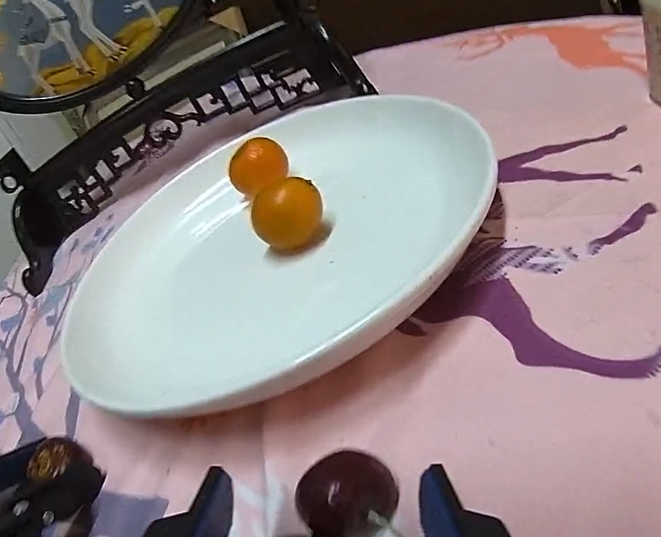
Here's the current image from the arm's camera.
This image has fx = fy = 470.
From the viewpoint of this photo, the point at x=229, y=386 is 14.7 cm away.
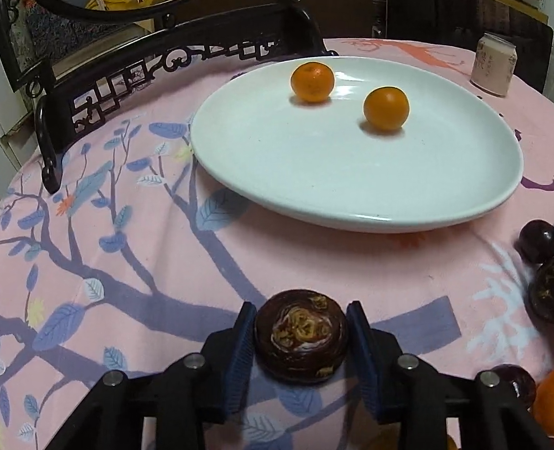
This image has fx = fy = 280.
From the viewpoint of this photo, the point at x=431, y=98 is 23.5 cm away.
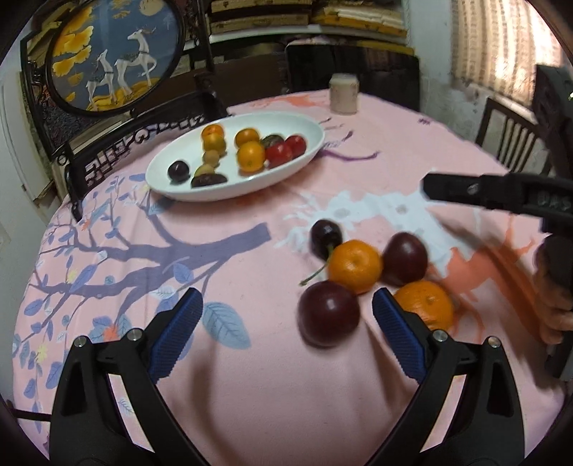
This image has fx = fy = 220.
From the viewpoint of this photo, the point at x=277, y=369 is 11.5 cm away.
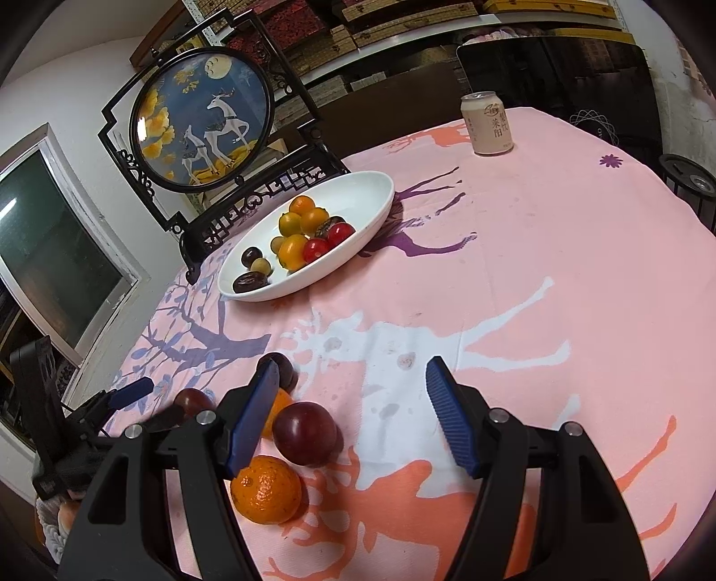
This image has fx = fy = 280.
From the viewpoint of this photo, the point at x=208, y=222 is 51.6 cm away.
